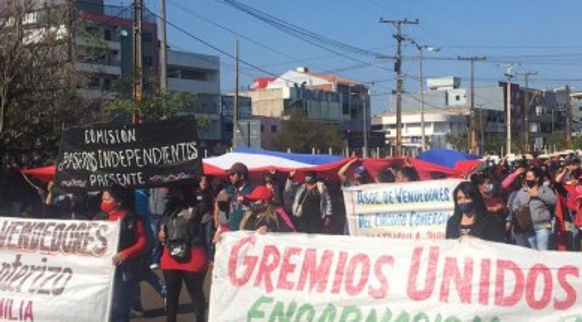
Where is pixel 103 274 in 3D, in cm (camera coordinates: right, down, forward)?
(-160, 97, 759)

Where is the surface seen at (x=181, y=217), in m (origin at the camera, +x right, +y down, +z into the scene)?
(-1.02, 0.53, 8.26)

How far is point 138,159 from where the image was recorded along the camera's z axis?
34.5 feet

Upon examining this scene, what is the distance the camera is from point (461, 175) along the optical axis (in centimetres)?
1843

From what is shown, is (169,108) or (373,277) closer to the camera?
(373,277)

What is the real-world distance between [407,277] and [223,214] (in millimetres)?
6221

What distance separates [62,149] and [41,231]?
132 inches

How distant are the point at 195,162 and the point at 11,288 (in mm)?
2963

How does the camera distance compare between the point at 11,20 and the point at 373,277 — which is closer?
the point at 373,277

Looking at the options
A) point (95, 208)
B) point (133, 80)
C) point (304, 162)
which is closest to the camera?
point (95, 208)

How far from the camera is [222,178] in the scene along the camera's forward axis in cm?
1647

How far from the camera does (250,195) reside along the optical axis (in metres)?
9.86

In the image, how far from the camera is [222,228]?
11.3m

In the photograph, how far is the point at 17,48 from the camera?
66.1 feet

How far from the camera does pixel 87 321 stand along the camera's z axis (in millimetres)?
7572

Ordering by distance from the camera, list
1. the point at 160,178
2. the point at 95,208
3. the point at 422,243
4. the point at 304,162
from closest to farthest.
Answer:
the point at 422,243 → the point at 160,178 → the point at 95,208 → the point at 304,162

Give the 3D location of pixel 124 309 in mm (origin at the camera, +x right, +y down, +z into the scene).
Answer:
(-1447, 1292, 7737)

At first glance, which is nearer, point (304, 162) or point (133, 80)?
point (304, 162)

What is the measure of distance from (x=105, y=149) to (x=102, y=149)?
4 centimetres

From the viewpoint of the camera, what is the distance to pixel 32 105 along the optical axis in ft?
70.5

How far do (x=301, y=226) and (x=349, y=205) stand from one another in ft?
2.75

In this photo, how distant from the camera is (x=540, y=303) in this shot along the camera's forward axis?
6309 mm

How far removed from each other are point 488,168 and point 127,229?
11.9 meters
